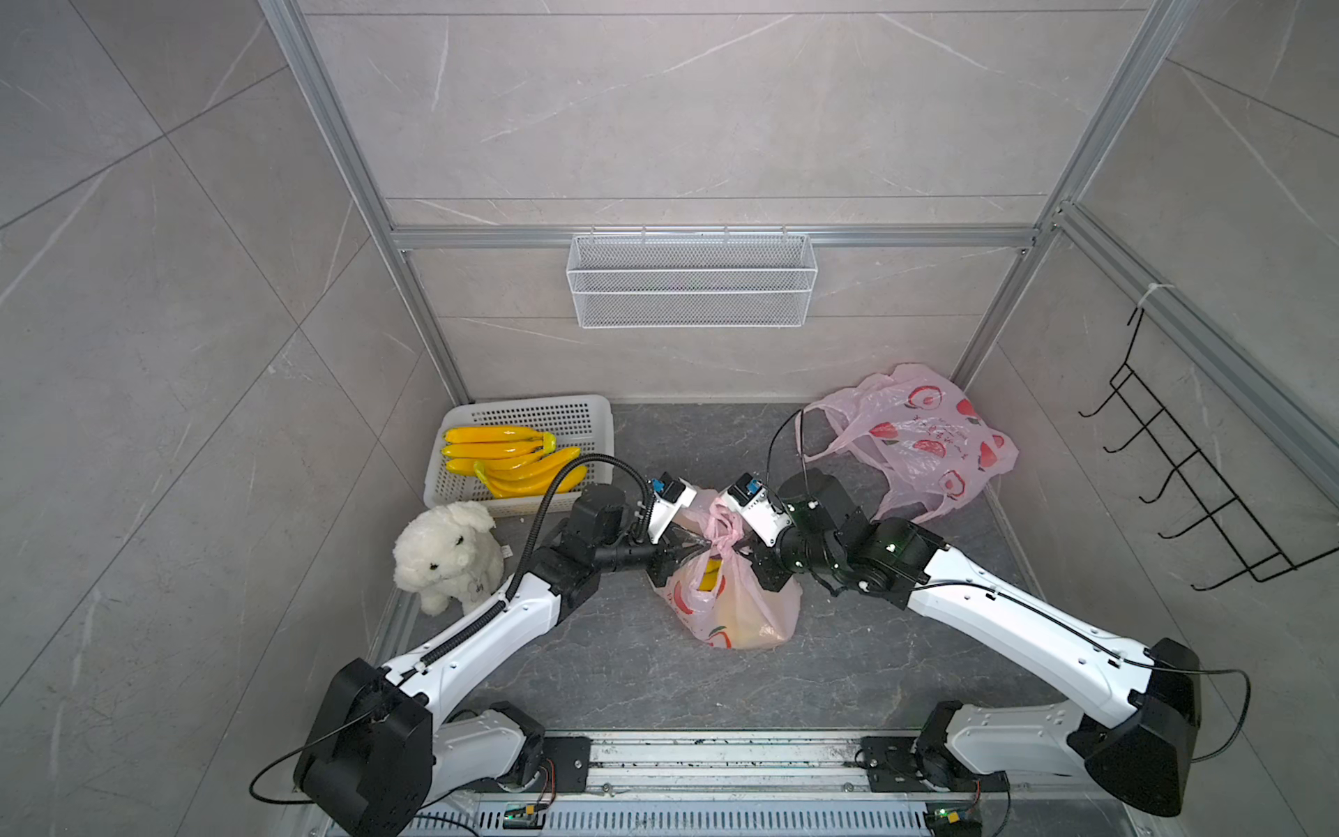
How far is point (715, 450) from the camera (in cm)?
114.5
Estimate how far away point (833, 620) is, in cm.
89.3
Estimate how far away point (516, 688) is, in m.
0.825
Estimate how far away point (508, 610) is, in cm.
52.9
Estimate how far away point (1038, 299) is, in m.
0.980
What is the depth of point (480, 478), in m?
0.957
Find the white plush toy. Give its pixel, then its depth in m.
(448, 554), 0.777 m
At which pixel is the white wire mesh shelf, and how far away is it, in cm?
(626, 292), 101.2 cm
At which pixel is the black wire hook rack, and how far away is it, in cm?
(1196, 473), 68.4 cm
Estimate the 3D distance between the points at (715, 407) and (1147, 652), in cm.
90.6
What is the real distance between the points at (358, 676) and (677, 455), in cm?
77.1
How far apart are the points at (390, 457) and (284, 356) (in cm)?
29.8
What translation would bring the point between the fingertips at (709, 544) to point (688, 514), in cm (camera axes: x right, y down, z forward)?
-3.1, -3.9, 4.1
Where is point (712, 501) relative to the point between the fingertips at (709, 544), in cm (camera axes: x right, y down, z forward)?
0.0, -7.2, -7.5
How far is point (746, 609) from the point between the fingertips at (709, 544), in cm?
11.5
